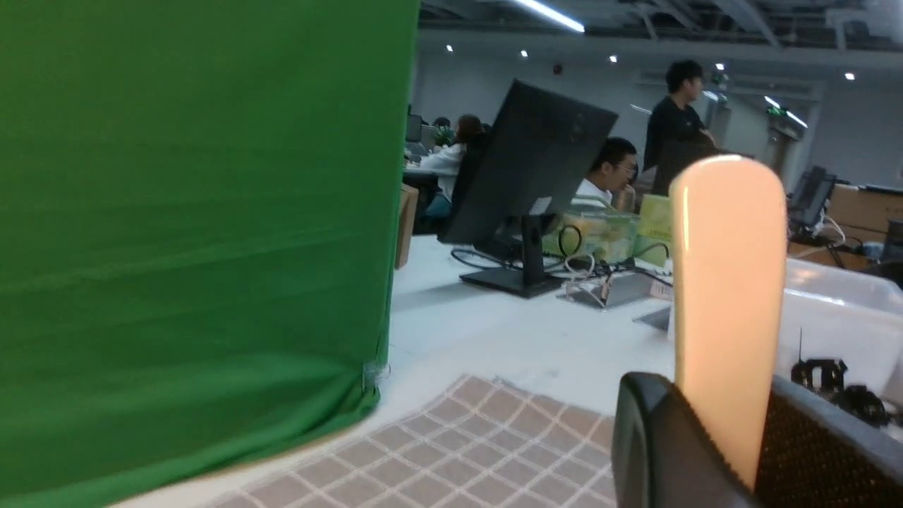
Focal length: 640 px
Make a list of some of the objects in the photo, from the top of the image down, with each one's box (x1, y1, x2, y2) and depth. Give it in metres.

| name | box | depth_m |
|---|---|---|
| green cloth | [0, 0, 418, 508] | 0.484 |
| black computer monitor | [439, 80, 618, 298] | 1.266 |
| brown cardboard box | [828, 185, 903, 242] | 2.820 |
| clear plastic bin | [543, 203, 639, 263] | 1.780 |
| black plastic part | [460, 216, 562, 298] | 1.408 |
| clear plastic bin | [775, 259, 903, 404] | 1.015 |
| grey checkered cloth | [208, 376, 615, 508] | 0.662 |

